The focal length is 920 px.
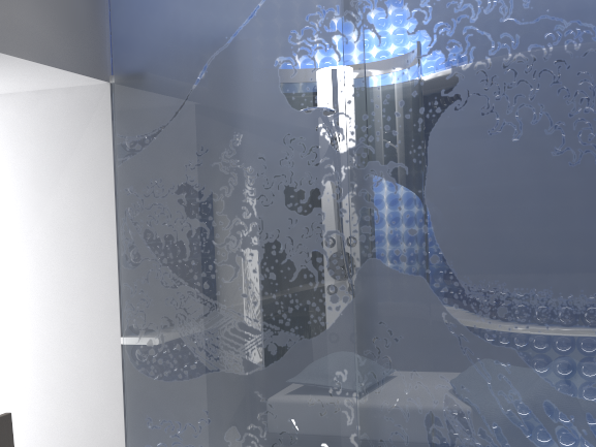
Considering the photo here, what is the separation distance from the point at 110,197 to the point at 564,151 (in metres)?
1.86

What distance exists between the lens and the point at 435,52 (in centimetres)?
345

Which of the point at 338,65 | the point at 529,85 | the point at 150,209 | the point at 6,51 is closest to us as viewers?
the point at 6,51

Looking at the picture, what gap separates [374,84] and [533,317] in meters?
1.04

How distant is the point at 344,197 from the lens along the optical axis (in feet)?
11.8

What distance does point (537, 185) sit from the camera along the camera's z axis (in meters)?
3.35

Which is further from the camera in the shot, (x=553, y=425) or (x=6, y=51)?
(x=553, y=425)

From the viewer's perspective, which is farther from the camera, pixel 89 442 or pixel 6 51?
pixel 89 442

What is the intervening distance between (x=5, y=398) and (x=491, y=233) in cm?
228

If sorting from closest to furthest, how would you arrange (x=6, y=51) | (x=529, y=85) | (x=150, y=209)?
1. (x=6, y=51)
2. (x=529, y=85)
3. (x=150, y=209)

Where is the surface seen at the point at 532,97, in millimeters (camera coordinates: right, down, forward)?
(836, -451, 3350)

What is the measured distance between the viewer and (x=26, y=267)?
404cm

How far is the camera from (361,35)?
353 centimetres

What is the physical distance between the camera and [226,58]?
146 inches

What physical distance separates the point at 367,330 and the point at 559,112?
42.0 inches

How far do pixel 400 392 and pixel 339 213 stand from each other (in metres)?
0.72

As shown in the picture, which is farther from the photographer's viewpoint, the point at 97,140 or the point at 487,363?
the point at 97,140

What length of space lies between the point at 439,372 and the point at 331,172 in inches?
34.0

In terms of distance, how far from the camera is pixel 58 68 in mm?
3482

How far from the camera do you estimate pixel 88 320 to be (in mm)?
3959

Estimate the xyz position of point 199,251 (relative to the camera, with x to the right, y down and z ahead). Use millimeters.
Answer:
(-407, 115, 3771)

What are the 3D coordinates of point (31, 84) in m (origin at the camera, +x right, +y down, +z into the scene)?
(-1.13, -0.59, 3.83)

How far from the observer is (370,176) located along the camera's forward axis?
11.6 ft
